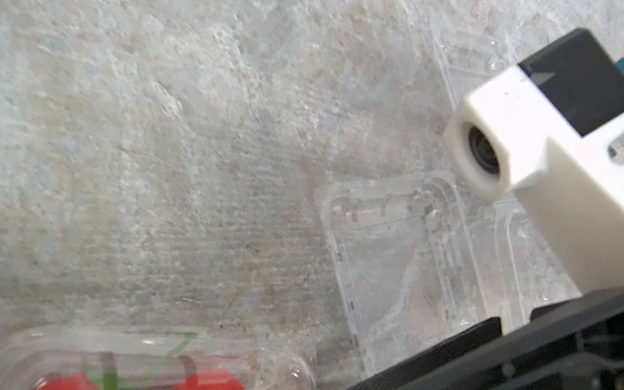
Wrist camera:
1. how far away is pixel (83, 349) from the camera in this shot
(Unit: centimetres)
~13.9 centimetres
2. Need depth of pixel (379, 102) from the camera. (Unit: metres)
~0.265 metres
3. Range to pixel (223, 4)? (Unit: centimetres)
~21.1 centimetres
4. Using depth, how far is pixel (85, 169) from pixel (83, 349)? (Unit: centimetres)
~5.7 centimetres
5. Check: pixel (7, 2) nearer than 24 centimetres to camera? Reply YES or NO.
YES
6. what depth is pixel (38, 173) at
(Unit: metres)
~0.146 metres
